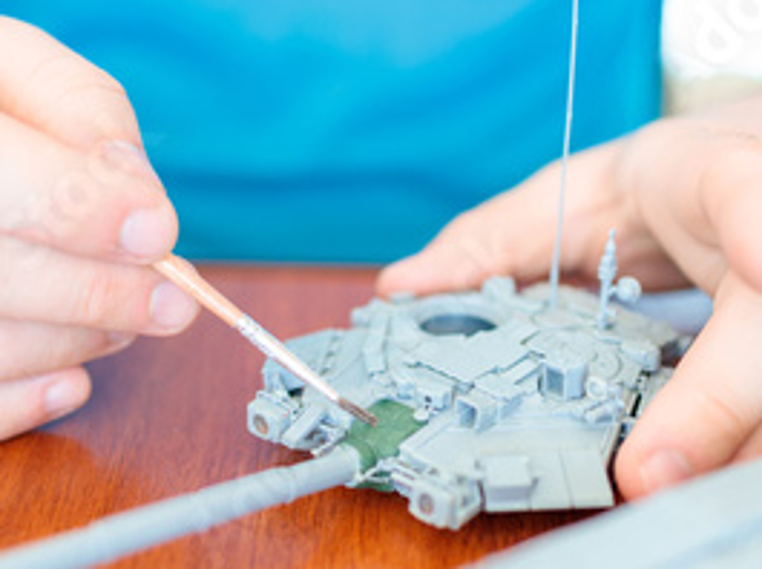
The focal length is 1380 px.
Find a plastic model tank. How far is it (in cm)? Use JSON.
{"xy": [478, 395], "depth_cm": 30.1}
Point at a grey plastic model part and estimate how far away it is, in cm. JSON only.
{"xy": [33, 564], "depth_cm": 24.3}
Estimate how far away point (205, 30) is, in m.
0.45
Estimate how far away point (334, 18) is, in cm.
45.7
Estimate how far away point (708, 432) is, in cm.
30.0
